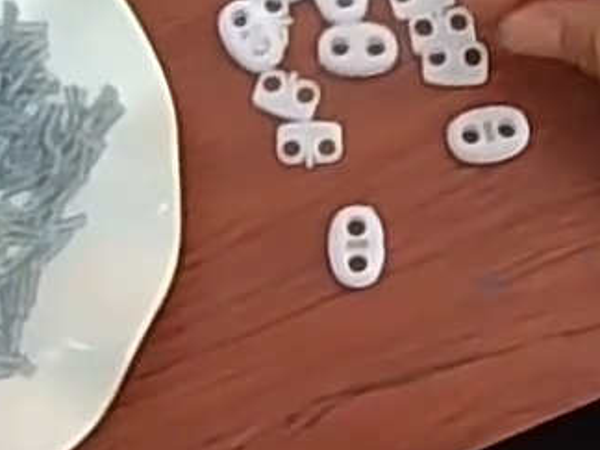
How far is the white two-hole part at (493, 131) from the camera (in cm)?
35.0
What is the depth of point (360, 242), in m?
0.342
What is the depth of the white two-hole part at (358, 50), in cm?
35.4
